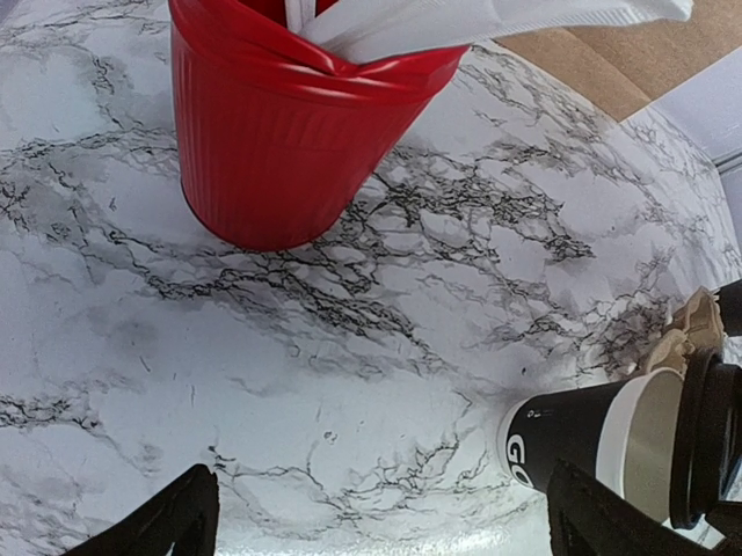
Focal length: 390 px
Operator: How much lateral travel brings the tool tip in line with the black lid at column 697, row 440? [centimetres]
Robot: right 12.5 cm
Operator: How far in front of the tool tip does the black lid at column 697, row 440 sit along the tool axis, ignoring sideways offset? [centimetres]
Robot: 1.3 cm
